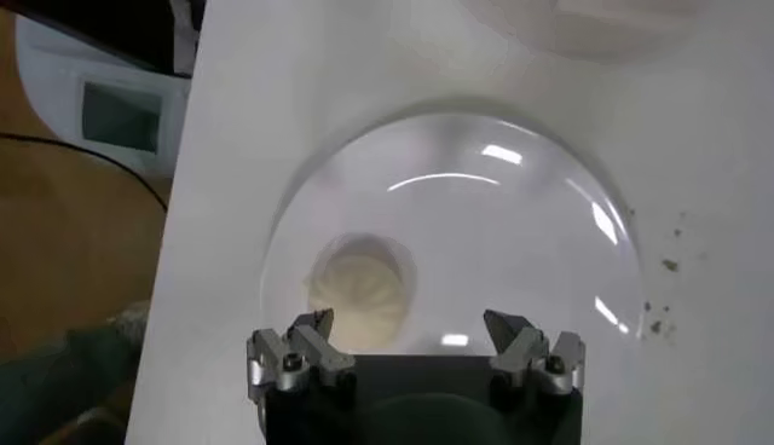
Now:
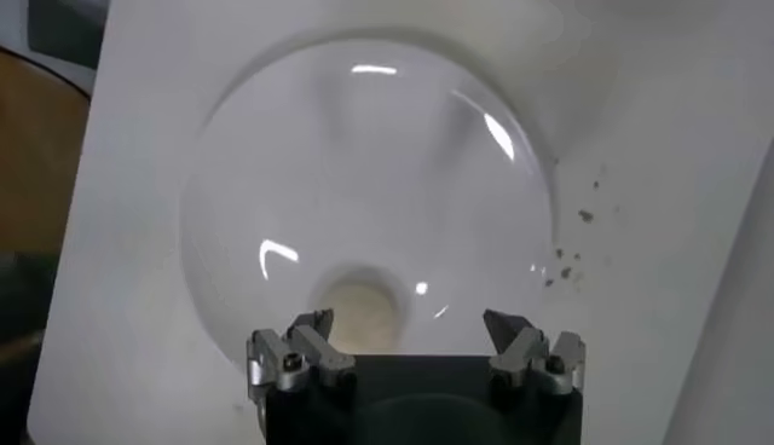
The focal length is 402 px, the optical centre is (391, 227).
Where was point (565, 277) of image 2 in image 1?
[656, 331]
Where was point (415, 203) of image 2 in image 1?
[493, 269]
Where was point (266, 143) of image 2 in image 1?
[340, 222]
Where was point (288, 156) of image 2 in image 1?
[362, 233]
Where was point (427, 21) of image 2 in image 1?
[487, 88]
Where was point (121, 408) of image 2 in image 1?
out of view
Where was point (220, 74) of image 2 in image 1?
[289, 159]
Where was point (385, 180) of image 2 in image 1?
[460, 248]
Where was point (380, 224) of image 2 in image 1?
[459, 293]
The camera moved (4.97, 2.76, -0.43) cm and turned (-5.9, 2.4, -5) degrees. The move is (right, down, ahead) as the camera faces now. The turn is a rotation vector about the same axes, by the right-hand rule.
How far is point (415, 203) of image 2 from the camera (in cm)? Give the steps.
In image 1: (493, 269)
Lens distortion: small
Corrected for the turn = (493, 269) rotated by (5.9, -2.4, 5) degrees = (472, 235)
Shift in x = 472 - 415 = 57 px
Pixels from centre = 472 - 391 = 81 px
Depth = (focal length · move right - pixels from centre · move ahead) / shift = (402 · 4.97 - 81 · (-0.43)) / 57 = (1997.94 - (-34.83)) / 57 = 2032.77 / 57 = 35.7 cm
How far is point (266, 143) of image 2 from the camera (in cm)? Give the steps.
In image 1: (340, 222)
Lens distortion: small
Corrected for the turn = (340, 222) rotated by (5.9, -2.4, 5) degrees = (325, 175)
Shift in x = 325 - 266 = 59 px
Pixels from centre = 325 - 391 = -66 px
Depth = (focal length · move right - pixels from centre · move ahead) / shift = (402 · 4.97 - (-66) · (-0.43)) / 59 = (1997.94 - 28.38) / 59 = 1969.56 / 59 = 33.4 cm
